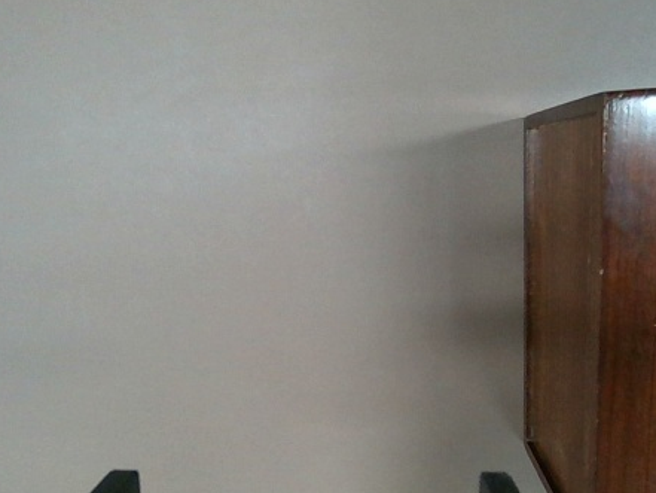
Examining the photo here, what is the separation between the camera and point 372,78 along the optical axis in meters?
0.578

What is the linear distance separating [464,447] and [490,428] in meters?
0.036

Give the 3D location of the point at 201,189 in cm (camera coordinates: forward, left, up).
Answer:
(61.2, 13.2, 5.8)

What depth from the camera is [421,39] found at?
0.568 metres

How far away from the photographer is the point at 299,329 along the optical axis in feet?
2.041

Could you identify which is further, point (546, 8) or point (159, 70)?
point (159, 70)

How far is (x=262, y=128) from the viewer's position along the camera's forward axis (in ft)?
1.955

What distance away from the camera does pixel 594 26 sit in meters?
0.551

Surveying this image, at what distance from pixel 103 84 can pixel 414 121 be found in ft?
1.046

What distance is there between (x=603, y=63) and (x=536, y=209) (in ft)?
0.513

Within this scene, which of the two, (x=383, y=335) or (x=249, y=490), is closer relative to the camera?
(x=383, y=335)

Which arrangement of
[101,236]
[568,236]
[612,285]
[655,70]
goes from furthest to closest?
[101,236], [655,70], [568,236], [612,285]

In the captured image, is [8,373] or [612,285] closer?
[612,285]

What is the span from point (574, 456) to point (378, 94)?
374 millimetres

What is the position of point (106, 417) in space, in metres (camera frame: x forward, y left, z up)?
(0.660, 0.256, -0.198)

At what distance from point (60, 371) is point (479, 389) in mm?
473

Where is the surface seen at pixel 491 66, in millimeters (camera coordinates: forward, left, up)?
(565, -159, 174)

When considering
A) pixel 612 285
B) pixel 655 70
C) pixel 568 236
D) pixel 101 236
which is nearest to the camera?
pixel 612 285

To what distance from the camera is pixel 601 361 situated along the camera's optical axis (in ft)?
1.242

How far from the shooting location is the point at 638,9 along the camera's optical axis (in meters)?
0.545

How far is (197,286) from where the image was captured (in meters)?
0.627

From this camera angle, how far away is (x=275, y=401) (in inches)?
25.08

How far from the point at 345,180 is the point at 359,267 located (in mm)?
90
